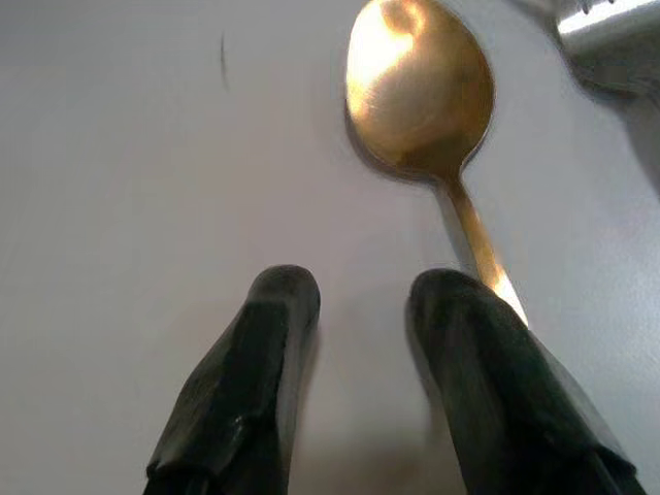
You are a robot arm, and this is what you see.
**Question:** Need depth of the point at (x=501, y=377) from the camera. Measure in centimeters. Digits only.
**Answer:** 6.3

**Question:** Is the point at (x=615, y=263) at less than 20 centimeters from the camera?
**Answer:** Yes.

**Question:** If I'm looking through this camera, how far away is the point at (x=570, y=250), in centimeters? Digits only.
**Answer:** 10.8

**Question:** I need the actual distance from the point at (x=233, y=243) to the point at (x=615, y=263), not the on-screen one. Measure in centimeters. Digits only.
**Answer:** 10.5

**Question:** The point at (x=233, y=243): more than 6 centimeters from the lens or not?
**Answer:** Yes.

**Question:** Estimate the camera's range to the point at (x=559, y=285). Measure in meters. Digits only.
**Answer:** 0.106

